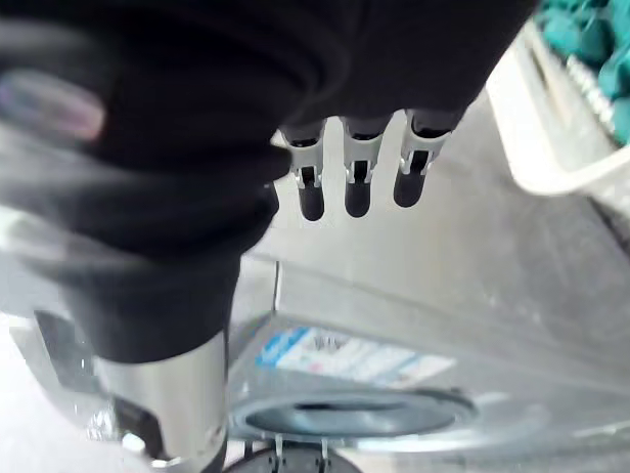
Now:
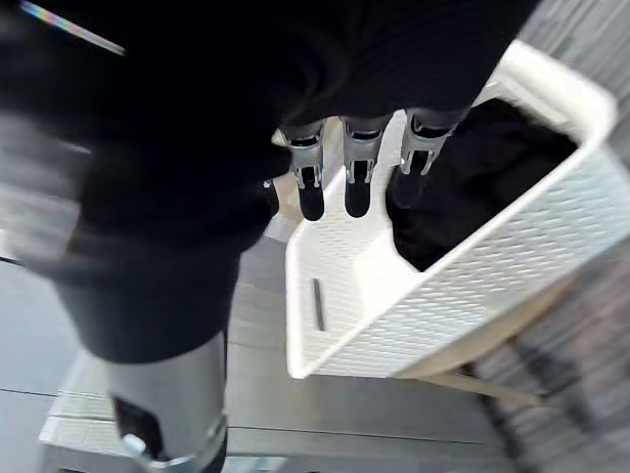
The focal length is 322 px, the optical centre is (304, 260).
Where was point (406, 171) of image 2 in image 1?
on the gripper
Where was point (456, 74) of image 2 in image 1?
on the gripper
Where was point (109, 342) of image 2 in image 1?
on the gripper
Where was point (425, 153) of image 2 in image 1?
on the gripper
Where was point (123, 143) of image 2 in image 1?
on the gripper
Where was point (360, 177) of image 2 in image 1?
on the gripper
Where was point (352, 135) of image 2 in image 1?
on the gripper
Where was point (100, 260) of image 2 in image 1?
on the gripper
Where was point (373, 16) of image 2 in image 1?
on the gripper
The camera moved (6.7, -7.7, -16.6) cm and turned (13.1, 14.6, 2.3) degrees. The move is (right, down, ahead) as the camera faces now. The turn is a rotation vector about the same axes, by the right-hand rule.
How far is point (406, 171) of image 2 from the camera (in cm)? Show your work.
In image 1: it moves with the camera, so can't triangulate
Depth by eye ~ 16.4 cm
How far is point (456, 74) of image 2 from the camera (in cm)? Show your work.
In image 1: it moves with the camera, so can't triangulate
Depth by eye ~ 7.1 cm
